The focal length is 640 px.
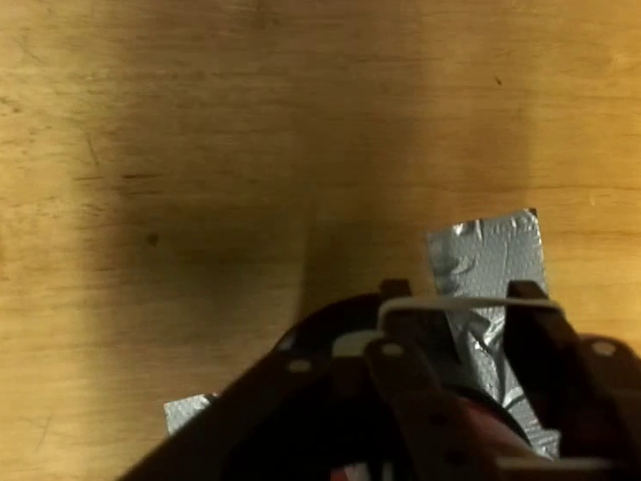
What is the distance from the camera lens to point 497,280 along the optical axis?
0.257 meters

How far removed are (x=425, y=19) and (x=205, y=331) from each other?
14.5 centimetres

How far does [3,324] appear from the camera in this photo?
23.8cm

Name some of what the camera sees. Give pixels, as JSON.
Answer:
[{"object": "pale rubber band", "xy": [470, 302]}]

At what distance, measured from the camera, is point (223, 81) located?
0.761ft

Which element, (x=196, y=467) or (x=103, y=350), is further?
(x=103, y=350)

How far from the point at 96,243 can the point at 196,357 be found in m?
0.057

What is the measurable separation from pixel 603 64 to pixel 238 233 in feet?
0.517

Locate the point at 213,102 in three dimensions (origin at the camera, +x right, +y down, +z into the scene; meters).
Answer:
(-0.039, -0.050, 0.233)

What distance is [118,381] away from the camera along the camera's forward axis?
24.7cm

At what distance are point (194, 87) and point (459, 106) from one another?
0.100 meters

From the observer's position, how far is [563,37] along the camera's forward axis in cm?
24.3

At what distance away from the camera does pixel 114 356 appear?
24.5 cm

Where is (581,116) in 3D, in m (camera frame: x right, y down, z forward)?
(0.104, -0.049, 0.250)

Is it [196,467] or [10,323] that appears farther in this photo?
[10,323]

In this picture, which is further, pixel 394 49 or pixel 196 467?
pixel 394 49

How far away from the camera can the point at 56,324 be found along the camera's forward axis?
24.1 cm

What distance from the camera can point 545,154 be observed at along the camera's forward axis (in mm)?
251
